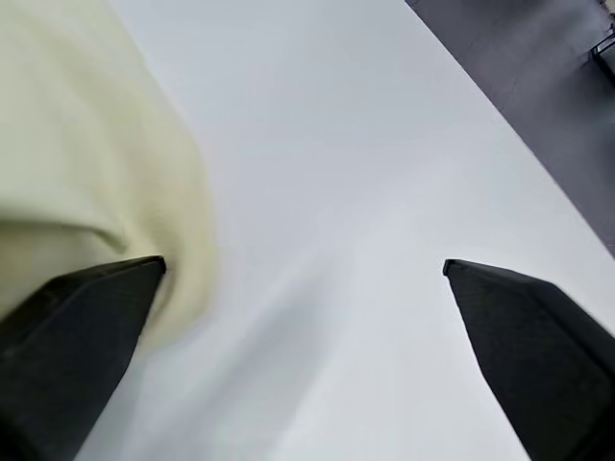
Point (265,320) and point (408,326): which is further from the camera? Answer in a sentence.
Point (408,326) is more distant.

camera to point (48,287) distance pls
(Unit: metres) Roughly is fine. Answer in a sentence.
Point (48,287) sits about 0.06m away.

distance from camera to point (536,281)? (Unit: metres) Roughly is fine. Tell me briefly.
Maybe 0.07m.

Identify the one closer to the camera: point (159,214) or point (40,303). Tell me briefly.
Point (40,303), by the look of it.

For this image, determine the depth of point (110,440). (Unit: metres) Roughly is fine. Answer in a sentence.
It's about 0.08m away.

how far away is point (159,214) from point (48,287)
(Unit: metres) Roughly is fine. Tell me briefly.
About 0.04m.

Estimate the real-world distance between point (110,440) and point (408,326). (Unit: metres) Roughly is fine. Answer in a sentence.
I get 0.12m.

